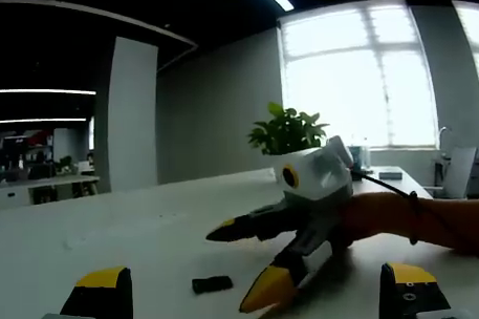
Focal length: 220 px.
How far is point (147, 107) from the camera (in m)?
2.559
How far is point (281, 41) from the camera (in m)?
2.472
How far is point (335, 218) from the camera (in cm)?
22.7
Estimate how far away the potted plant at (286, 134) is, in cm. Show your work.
Real size ≈ 24.9 cm
Edges: (272, 156), (303, 112)
Size in pixels = √((303 - 272)² + (156 - 112)²) = 54 px
Distance = focal length × real size / size in pixels = 220 × 24.9 / 54 = 101.4 cm
